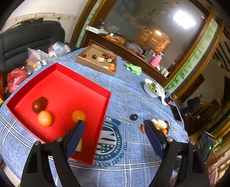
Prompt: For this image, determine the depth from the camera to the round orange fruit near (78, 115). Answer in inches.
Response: 7.5 inches

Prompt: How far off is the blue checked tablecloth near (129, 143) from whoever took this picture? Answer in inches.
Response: 9.2 inches

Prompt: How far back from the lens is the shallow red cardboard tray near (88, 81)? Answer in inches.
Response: 11.3 inches

